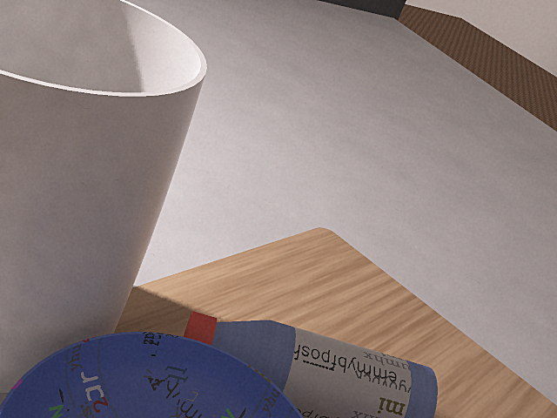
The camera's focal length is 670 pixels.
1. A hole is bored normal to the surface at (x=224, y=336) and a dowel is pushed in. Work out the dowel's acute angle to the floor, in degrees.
63 deg
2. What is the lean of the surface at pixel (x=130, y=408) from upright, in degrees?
50 deg
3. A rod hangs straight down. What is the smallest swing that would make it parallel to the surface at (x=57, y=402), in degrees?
38 deg
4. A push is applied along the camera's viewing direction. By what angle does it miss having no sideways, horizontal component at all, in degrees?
62 deg
